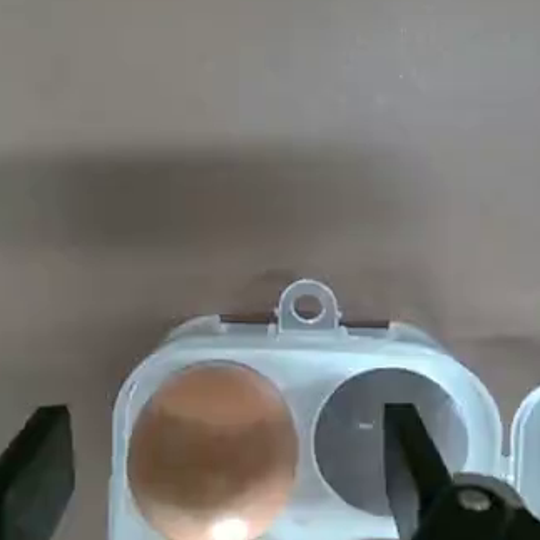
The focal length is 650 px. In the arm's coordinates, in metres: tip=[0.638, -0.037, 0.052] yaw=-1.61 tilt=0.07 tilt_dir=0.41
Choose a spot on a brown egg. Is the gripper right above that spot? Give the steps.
Brown egg: pixel (218, 433)
Where the gripper would land: (233, 414)
Offset right in the image ≈ -0.004 m
Offset up in the image ≈ -0.004 m
Image right, in the arm's axes = (cos(yaw), sin(yaw)) = (cos(-1.61), sin(-1.61)) = (-0.039, -0.999)
Image up, in the arm's axes = (-sin(yaw), cos(yaw)) = (0.999, -0.039)
Move = offset right × image right + offset up × image up = -0.004 × (-0.039, -0.999) + (-0.004) × (0.999, -0.039) = (-0.004, 0.004) m
Goal = tip + move = (0.638, -0.037) + (-0.004, 0.004) = (0.634, -0.033) m
Distance to move = √((-0.004)² + 0.004²) = 0.006 m
Lined up (within 0.02 m)? 0.006 < 0.02, so yes
